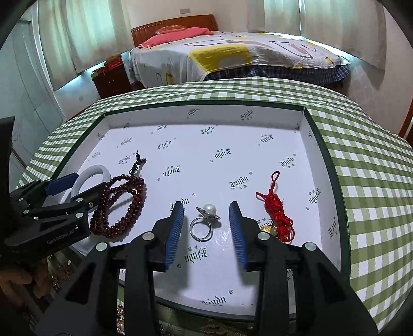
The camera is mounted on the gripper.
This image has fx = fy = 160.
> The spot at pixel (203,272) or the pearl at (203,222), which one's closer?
the spot at pixel (203,272)
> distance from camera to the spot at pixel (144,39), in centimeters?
approx. 160 centimeters
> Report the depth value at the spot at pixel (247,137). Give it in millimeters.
approx. 189 millimeters
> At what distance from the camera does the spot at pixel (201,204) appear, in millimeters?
approx. 139 millimeters
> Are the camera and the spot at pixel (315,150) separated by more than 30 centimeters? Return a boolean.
false
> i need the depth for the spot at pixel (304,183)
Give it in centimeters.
approx. 14 centimeters
